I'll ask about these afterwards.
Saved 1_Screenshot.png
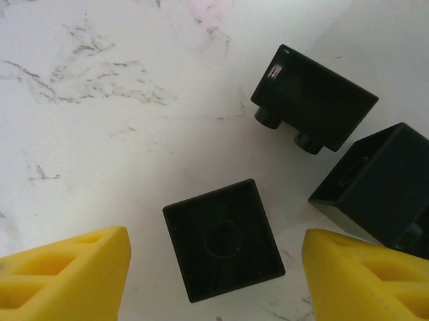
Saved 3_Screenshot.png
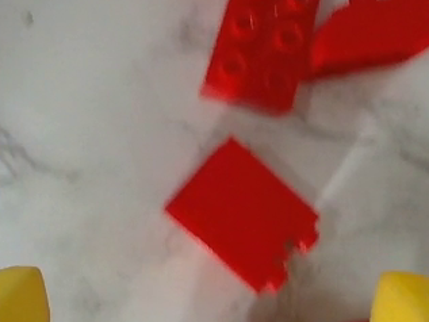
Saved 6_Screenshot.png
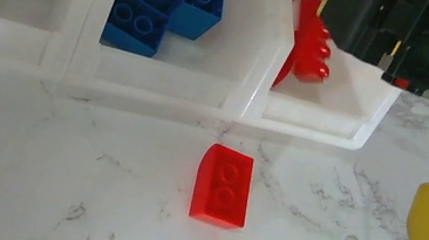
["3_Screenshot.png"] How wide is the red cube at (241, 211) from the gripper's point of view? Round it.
Around 4 centimetres

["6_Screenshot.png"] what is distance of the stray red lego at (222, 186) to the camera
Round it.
Around 30 centimetres

